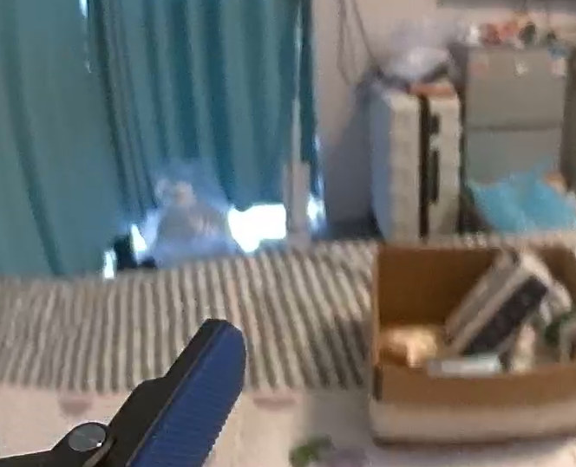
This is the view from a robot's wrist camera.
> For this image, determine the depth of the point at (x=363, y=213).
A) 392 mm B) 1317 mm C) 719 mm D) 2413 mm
D
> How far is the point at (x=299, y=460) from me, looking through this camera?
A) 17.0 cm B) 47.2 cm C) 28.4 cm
B
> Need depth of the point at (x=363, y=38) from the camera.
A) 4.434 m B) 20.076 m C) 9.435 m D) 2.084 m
D
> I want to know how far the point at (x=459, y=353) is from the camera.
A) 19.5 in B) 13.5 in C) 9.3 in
A
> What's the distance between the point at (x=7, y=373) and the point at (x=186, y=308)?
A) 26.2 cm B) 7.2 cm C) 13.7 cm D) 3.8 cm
A
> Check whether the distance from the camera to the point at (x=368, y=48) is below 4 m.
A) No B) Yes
B
